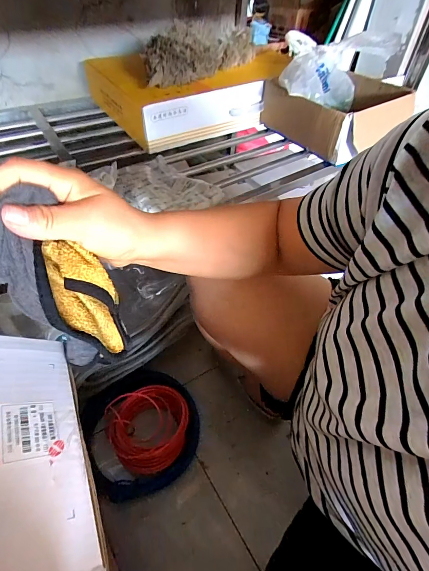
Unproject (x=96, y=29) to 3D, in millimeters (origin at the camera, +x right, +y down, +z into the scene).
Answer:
(-355, -767, 956)

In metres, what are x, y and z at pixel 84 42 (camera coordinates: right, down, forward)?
(-0.388, -0.723, 0.946)

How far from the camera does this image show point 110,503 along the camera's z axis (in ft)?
1.895

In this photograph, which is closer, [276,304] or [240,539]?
[276,304]

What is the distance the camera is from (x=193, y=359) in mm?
836

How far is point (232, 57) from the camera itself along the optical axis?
954mm

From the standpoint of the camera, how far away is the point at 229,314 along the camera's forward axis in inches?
18.10

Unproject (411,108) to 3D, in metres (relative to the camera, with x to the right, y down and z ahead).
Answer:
(0.446, -0.402, 0.733)

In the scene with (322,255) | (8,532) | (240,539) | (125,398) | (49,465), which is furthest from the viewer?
(125,398)

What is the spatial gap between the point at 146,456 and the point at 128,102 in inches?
32.02

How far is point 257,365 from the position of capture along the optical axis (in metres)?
0.477

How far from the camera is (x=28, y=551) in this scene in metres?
0.185

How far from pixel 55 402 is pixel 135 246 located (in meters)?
0.151

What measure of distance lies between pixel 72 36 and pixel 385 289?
1.119 m

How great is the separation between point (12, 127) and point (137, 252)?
90.2 centimetres

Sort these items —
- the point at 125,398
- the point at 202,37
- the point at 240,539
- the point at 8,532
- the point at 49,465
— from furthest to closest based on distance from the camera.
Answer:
1. the point at 202,37
2. the point at 125,398
3. the point at 240,539
4. the point at 49,465
5. the point at 8,532

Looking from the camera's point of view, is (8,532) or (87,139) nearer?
(8,532)

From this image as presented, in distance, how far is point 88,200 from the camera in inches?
8.73

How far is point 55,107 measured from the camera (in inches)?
39.63

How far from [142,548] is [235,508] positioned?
0.185 metres

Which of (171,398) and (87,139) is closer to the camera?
(171,398)

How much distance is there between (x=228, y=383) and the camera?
809 mm

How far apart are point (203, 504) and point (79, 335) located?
0.546 meters
